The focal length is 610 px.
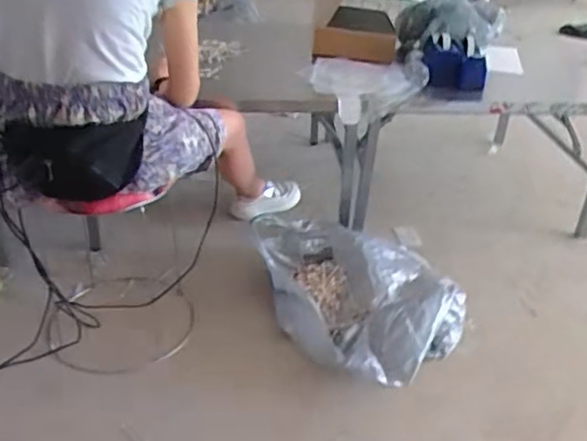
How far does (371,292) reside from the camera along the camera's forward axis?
4.932 feet

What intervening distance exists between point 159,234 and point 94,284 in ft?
0.756

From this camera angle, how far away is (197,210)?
2062 mm

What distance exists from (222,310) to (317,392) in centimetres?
34.7

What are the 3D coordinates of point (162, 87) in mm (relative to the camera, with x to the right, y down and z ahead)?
(-284, -288, 1315)

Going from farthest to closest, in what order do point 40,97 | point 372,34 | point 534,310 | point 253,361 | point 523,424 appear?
point 372,34
point 534,310
point 253,361
point 523,424
point 40,97

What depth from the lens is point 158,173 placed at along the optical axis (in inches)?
47.13

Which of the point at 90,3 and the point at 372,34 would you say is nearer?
the point at 90,3

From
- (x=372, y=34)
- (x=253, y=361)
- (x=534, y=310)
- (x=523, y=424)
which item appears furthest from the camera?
(x=372, y=34)

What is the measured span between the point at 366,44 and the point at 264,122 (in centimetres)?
62.7

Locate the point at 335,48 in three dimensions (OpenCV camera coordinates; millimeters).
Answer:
(141, -573, 2025)

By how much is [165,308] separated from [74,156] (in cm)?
53.3

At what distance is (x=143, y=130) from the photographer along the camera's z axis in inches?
45.84

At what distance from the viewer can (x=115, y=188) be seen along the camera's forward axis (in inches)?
44.29

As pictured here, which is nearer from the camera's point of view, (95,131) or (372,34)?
(95,131)

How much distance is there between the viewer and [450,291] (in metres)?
1.499

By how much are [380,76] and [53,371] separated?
112.1 cm

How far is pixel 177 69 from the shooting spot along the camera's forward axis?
1.224 m

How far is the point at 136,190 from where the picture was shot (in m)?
1.196

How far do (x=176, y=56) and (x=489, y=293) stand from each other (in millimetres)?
1064

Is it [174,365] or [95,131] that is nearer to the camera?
[95,131]

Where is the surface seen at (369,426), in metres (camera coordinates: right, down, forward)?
(0.163, 0.439, 1.303)

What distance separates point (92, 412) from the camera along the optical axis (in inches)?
49.47
